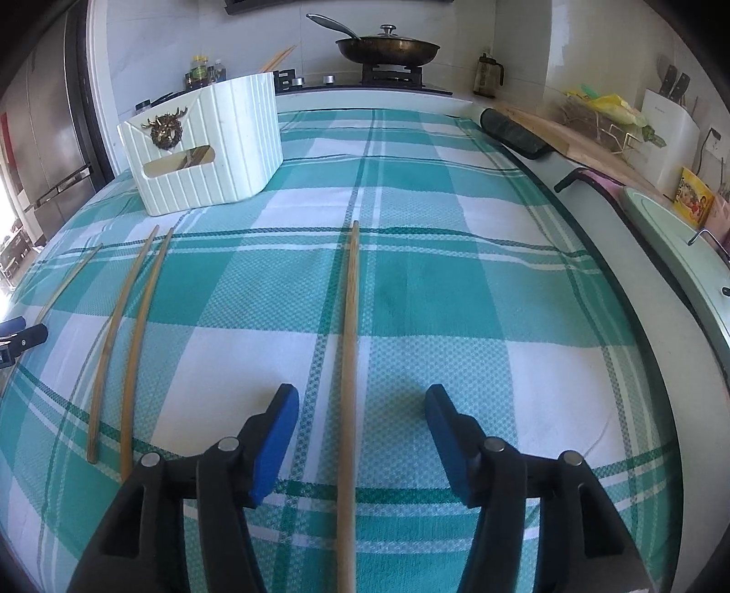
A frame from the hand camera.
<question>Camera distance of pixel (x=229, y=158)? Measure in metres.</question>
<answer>0.207</answer>
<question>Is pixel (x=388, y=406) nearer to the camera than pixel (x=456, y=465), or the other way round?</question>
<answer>pixel (x=456, y=465)</answer>
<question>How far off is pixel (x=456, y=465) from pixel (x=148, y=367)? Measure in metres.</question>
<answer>0.165</answer>
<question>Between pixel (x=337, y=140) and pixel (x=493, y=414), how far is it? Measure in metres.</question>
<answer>0.407</answer>
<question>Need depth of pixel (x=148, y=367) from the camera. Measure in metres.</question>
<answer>0.129</answer>
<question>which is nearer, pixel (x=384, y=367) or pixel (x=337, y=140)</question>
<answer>pixel (x=384, y=367)</answer>
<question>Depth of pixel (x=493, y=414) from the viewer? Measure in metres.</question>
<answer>0.115</answer>
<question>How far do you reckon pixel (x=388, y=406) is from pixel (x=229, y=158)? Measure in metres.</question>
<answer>0.243</answer>
